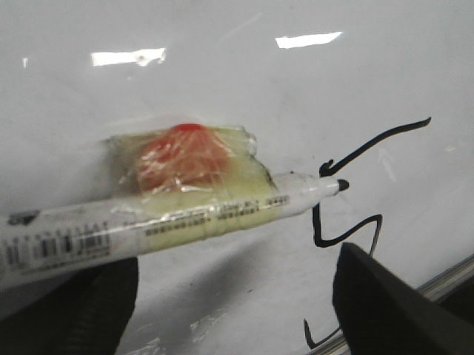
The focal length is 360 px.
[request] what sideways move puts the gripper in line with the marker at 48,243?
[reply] 42 mm to the left to line up with the marker at 48,243.
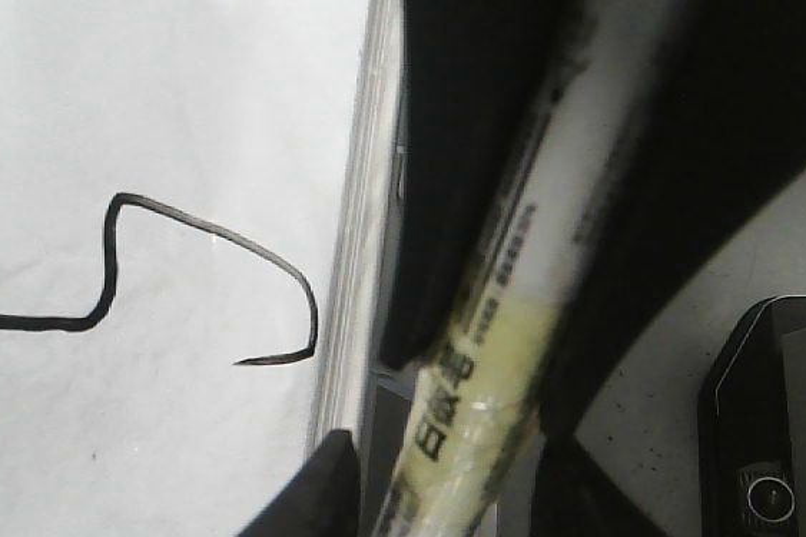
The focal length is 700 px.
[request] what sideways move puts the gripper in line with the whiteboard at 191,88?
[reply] 93 mm to the left to line up with the whiteboard at 191,88.
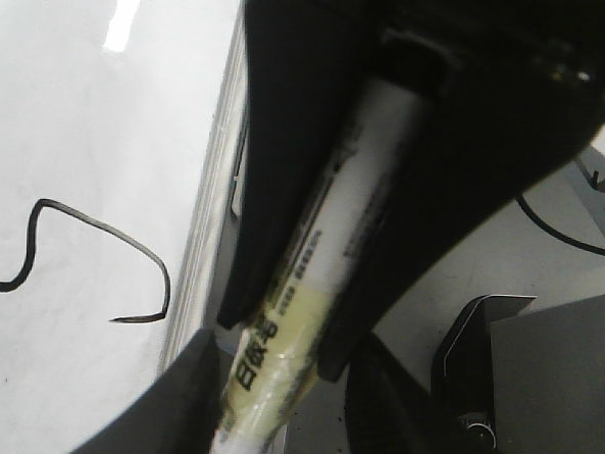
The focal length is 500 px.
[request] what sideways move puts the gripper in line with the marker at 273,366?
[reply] 3 mm to the left to line up with the marker at 273,366.
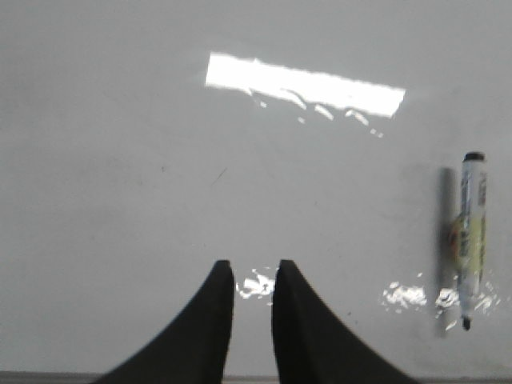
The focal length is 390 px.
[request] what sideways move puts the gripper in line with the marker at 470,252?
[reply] 154 mm to the right to line up with the marker at 470,252.
